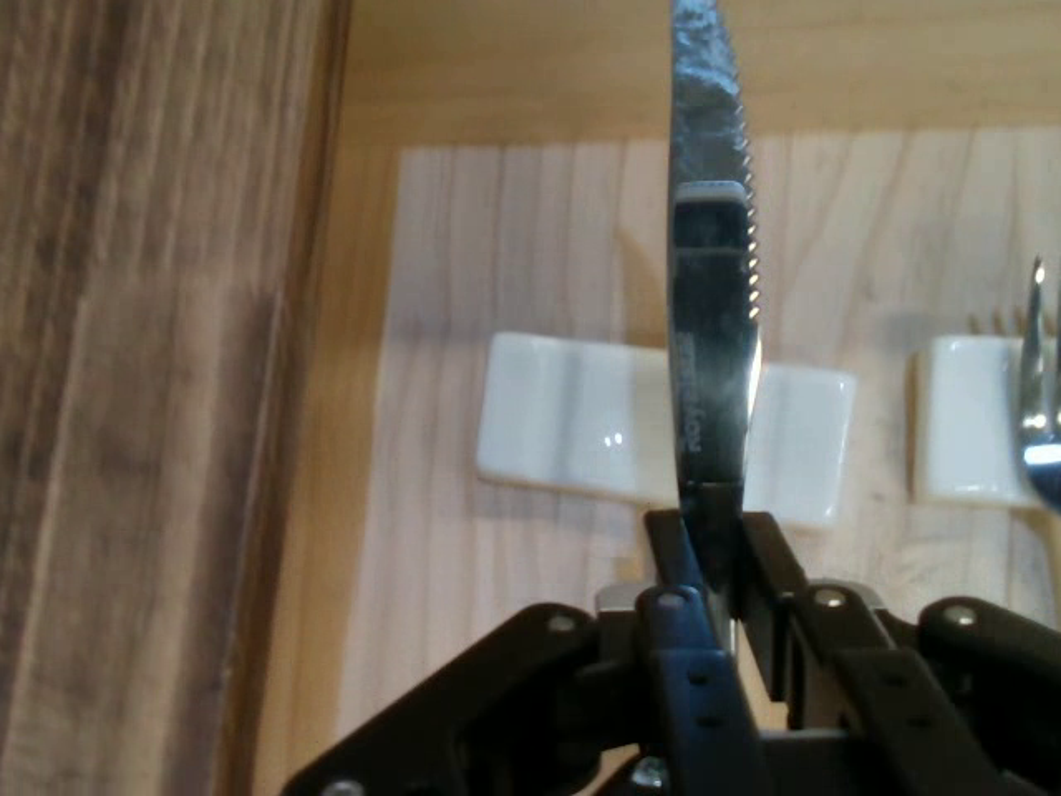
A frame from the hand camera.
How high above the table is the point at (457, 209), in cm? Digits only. 0.0
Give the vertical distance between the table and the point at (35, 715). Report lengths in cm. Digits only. 10.6
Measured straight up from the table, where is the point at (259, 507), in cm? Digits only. 10.4
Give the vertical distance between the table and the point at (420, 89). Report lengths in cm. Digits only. 3.3
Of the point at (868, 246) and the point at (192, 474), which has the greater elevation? point at (192, 474)
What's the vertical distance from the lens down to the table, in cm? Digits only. 29.5
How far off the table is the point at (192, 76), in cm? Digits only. 10.5
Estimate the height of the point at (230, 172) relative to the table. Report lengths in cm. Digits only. 10.5
